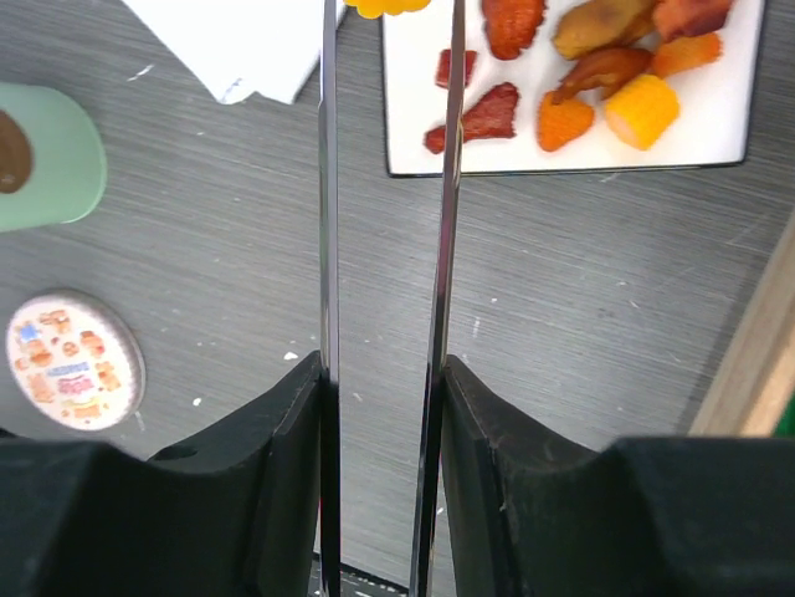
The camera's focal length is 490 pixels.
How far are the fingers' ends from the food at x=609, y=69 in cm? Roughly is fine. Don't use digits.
Twenty-three centimetres.
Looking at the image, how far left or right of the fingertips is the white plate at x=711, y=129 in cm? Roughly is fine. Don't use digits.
Right by nineteen centimetres.
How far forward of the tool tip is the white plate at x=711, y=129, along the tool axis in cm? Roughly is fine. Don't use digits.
Seventeen centimetres.
